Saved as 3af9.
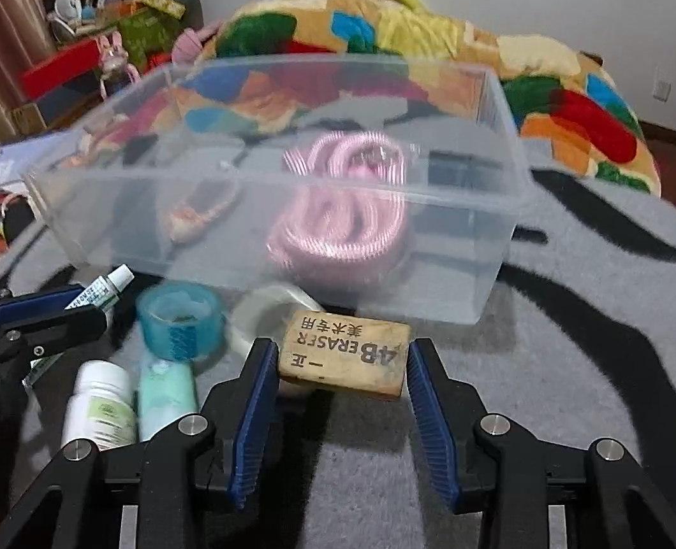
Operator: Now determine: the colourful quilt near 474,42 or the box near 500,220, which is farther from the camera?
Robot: the colourful quilt
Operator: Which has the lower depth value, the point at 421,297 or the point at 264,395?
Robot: the point at 264,395
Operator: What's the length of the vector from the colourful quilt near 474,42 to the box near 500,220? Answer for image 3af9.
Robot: 0.729 m
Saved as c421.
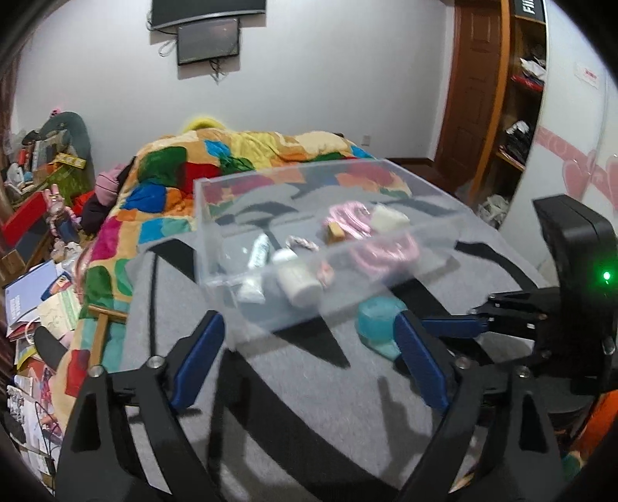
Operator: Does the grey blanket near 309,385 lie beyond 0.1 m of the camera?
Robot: yes
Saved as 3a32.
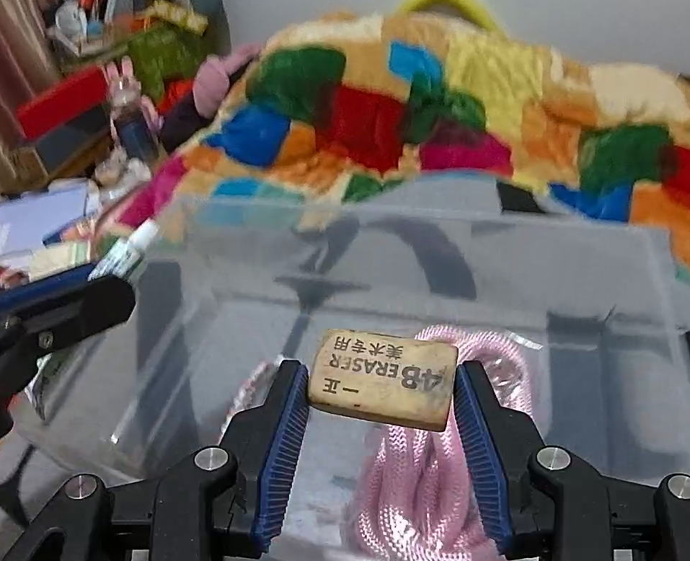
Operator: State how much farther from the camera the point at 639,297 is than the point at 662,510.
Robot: 0.116 m
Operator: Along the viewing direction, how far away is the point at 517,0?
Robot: 1.235 m
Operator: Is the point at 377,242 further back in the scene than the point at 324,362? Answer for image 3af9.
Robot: yes
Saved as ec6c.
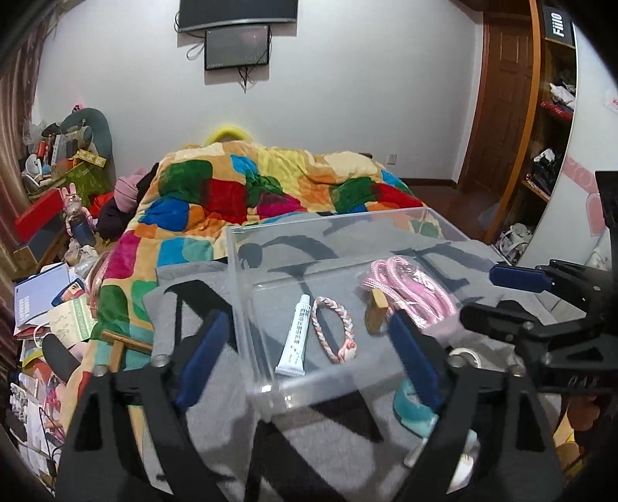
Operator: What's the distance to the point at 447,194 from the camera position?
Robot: 2.077 m
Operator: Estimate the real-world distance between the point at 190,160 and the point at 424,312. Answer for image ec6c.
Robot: 0.672 m
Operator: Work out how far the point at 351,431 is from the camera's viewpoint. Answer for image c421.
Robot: 0.119 m
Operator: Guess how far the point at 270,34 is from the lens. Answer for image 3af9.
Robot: 0.628 m
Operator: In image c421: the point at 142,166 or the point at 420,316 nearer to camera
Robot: the point at 420,316
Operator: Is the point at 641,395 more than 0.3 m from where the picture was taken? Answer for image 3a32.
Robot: no
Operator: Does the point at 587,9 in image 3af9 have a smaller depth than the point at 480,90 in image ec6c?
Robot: yes
